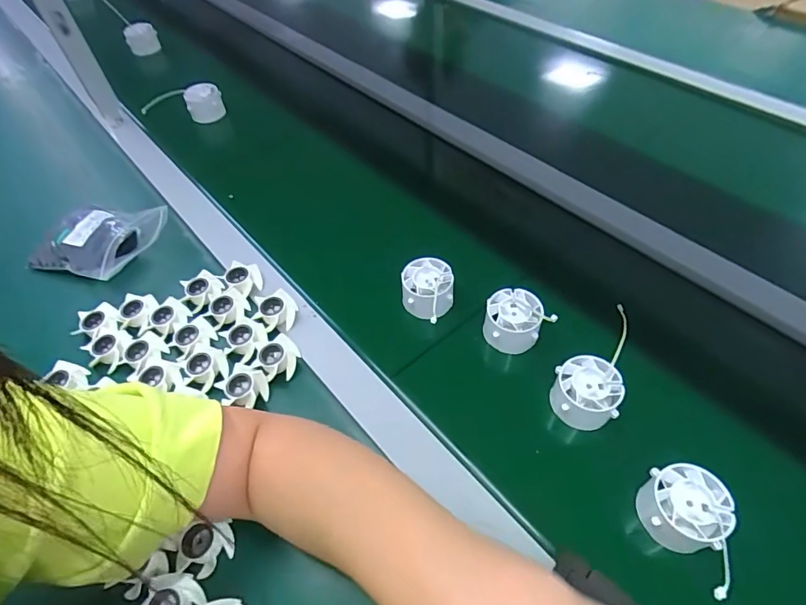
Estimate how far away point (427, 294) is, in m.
0.43
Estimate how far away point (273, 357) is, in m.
0.40
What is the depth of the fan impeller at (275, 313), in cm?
44.3
